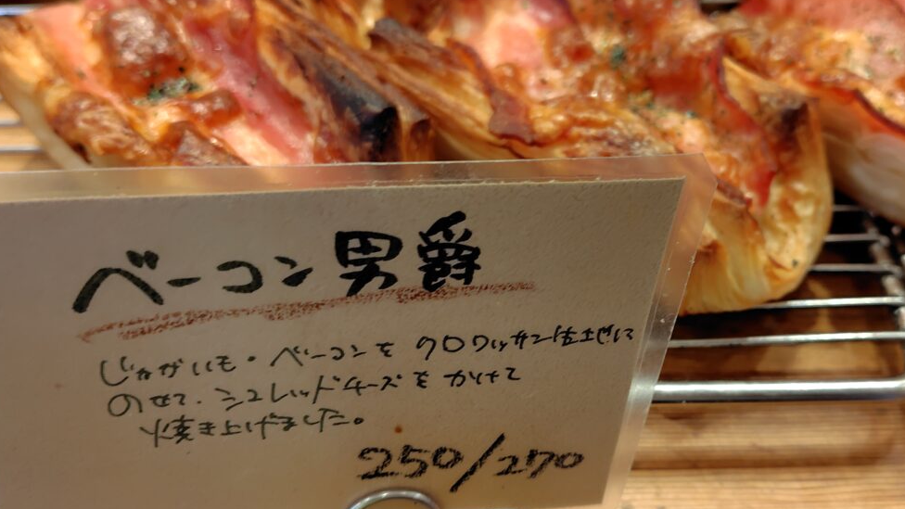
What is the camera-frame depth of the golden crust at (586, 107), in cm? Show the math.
Opposite edges: (389, 19), (786, 295)
True size across the line of sight ~ 14.5 cm
Size in the image = sqrt((786 - 389)**2 + (295 - 19)**2) = 484 px
Focal length ~ 790 px
Depth = focal length * true size / size in the image = 790 * 14.5 / 484 = 23.7 cm
